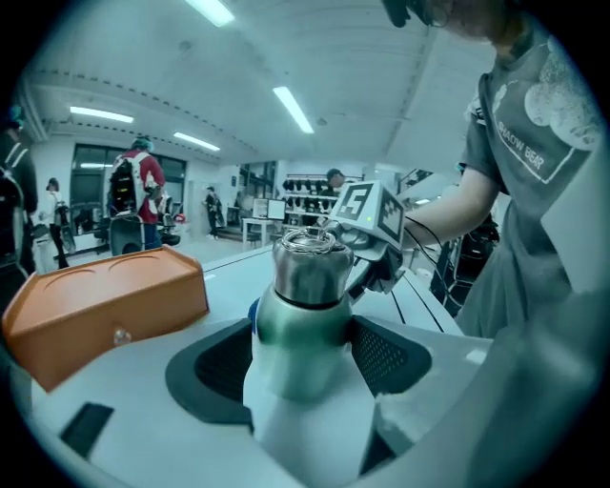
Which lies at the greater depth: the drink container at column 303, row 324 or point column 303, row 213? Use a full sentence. Between the drink container at column 303, row 324 and point column 303, row 213, the more distant from the lens is point column 303, row 213.
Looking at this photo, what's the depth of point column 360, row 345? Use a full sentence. The range from the camera to point column 360, row 345 is 0.08 m.
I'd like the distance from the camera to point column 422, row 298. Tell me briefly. The depth of point column 422, row 298 is 0.28 m.
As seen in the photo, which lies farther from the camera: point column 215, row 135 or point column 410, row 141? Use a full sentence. Of point column 215, row 135 and point column 410, row 141, the one farther from the camera is point column 215, row 135.
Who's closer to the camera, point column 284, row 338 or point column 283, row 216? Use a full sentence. Comparing point column 284, row 338 with point column 283, row 216, the nearer to the camera is point column 284, row 338.
